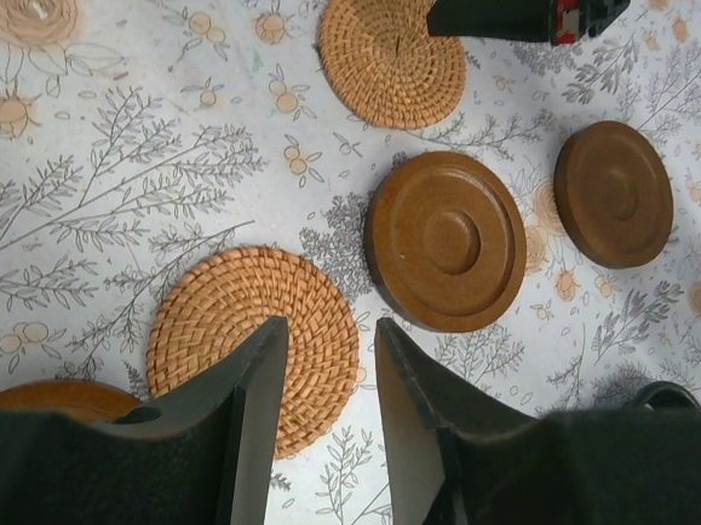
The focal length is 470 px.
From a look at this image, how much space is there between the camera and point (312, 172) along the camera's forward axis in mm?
264

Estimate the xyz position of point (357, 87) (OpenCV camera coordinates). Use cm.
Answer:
(0.4, -10.3, 27.7)

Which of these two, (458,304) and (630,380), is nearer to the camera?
(458,304)

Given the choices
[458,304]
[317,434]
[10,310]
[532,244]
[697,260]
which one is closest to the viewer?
[10,310]

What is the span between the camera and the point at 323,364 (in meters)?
0.246

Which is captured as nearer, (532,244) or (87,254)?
(87,254)

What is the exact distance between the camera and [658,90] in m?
0.393

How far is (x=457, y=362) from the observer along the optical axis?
28.5 cm

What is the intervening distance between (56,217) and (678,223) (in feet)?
1.427

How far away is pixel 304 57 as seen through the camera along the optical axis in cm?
27.1

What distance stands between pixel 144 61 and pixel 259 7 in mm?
73

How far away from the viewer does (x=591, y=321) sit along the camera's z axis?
1.088 ft

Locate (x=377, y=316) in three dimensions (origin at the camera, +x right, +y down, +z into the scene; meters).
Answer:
(0.015, 0.031, 0.268)

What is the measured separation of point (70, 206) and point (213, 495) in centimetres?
19.6

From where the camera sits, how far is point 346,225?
0.879 feet

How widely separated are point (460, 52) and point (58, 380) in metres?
0.295

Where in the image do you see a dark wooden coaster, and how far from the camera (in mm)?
[447, 257], 285 mm

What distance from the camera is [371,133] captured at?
282mm

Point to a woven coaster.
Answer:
[224,312]
